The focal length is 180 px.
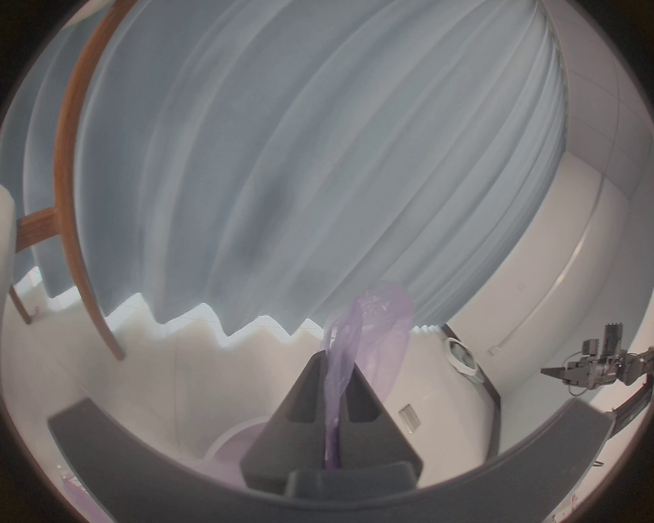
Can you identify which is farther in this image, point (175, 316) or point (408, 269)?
point (408, 269)

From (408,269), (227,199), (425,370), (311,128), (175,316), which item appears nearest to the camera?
(311,128)

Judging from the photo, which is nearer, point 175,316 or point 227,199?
point 227,199

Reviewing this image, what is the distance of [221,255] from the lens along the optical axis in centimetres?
40.6

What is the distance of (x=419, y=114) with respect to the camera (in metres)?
0.328

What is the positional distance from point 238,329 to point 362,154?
1.948 feet

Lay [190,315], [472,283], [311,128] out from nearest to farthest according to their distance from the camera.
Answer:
1. [311,128]
2. [190,315]
3. [472,283]

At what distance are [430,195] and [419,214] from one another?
70mm

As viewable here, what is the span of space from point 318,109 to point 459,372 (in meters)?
1.963

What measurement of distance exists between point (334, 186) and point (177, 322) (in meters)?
0.578

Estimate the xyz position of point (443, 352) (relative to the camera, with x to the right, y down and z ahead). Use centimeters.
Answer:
(104.8, 82.7, 131.4)

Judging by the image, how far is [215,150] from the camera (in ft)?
0.714

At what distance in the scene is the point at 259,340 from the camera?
0.550 m

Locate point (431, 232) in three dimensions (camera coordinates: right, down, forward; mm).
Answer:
(342, -96, 529)

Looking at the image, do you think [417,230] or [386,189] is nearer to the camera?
[386,189]

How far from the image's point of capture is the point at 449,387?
3.028 ft

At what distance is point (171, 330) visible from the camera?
1.247 feet

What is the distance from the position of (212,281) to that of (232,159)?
332mm

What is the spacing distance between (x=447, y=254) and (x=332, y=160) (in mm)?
752

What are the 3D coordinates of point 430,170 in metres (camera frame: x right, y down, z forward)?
(0.252, -0.223, 0.366)

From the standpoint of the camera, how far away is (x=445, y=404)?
761mm

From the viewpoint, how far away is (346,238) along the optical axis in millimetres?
466

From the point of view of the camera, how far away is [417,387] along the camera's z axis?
2.544ft
